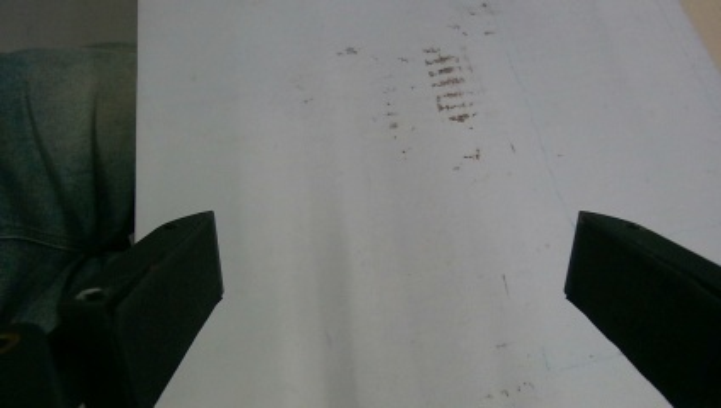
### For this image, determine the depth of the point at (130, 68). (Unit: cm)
The point at (130, 68) sits about 38.1 centimetres away.

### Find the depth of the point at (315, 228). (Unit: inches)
Approximately 9.8 inches.

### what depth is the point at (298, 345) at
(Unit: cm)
Its depth is about 22.4 centimetres.

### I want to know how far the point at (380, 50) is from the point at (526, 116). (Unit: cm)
About 13.0 centimetres apart.

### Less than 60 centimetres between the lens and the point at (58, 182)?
yes

